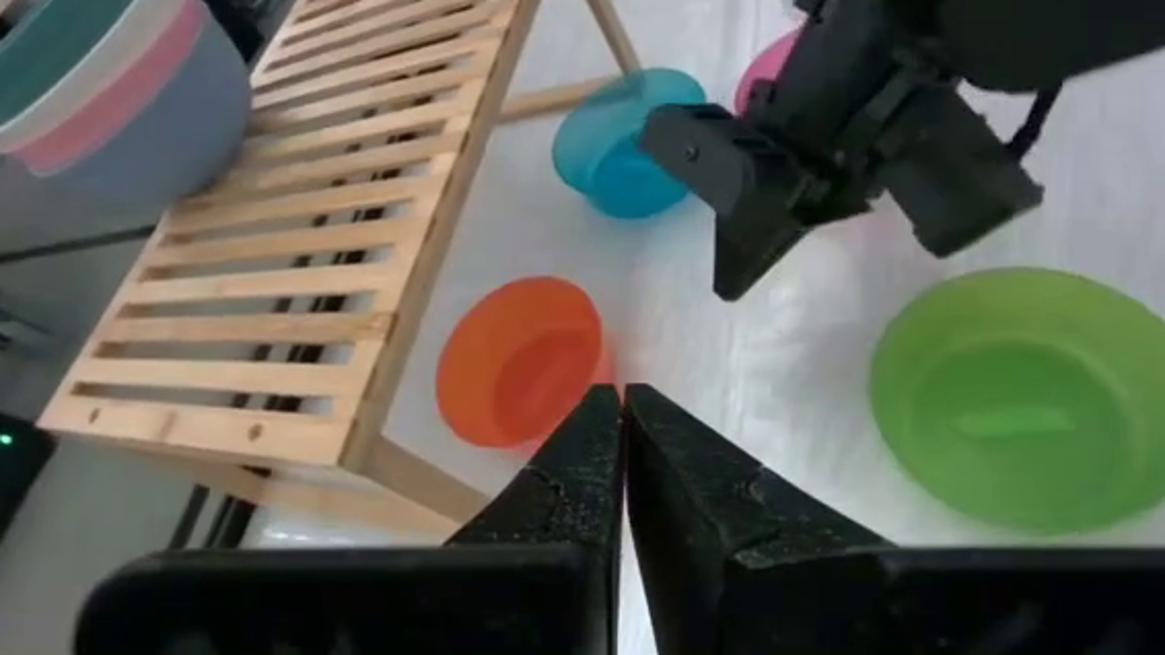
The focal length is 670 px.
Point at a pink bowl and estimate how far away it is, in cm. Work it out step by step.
Pixel: (101, 118)
Opposite edges: (31, 172), (202, 18)
Span in the image = √((202 - 31)² + (172 - 18)²) = 230 px
Physical span ≈ 13.3 cm
Distance from the camera = focal length · physical span / span in the image = 670 · 13.3 / 230 = 38.7 cm
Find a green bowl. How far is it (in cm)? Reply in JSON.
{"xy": [1042, 406], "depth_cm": 30.4}
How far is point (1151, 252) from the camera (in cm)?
32.1
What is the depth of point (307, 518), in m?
0.485
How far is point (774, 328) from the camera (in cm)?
39.5
